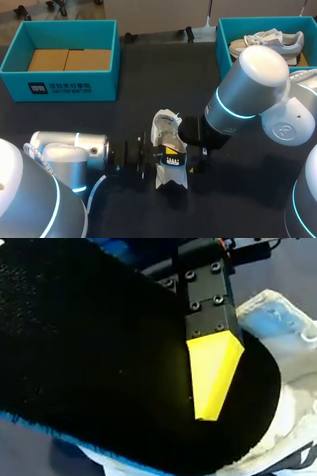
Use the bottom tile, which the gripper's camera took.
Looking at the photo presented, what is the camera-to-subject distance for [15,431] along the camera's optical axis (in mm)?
202

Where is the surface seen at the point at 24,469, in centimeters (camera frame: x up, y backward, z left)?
(-9.6, -18.4, 13.0)

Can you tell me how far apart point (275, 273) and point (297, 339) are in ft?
0.641

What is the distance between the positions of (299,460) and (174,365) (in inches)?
4.06

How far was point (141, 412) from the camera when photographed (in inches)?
3.17

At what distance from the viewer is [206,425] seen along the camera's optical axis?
0.103 metres

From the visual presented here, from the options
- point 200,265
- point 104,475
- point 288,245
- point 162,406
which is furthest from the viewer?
point 288,245

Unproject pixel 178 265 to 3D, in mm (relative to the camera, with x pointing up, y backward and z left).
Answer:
(52, -128, -10)

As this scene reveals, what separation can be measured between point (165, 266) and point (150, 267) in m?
0.012

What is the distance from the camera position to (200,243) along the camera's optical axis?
0.116 metres

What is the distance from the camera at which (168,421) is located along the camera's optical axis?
8.8 centimetres

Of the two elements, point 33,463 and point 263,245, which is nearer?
point 263,245

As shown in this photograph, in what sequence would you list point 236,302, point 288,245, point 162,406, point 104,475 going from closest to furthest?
point 162,406 < point 104,475 < point 236,302 < point 288,245

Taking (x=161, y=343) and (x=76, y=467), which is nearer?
(x=161, y=343)

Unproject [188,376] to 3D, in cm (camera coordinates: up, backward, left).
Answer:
(-0.8, -10.1, -1.3)

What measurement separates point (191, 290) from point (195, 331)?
0.025 m

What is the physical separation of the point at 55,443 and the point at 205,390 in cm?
16.0

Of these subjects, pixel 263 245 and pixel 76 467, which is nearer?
pixel 263 245

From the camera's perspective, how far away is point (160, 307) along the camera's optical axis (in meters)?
0.097

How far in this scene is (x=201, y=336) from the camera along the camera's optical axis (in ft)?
0.341

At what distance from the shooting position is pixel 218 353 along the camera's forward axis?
3.88 inches

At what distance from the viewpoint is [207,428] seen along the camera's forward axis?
10.3 cm

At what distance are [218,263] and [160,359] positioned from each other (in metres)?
0.061
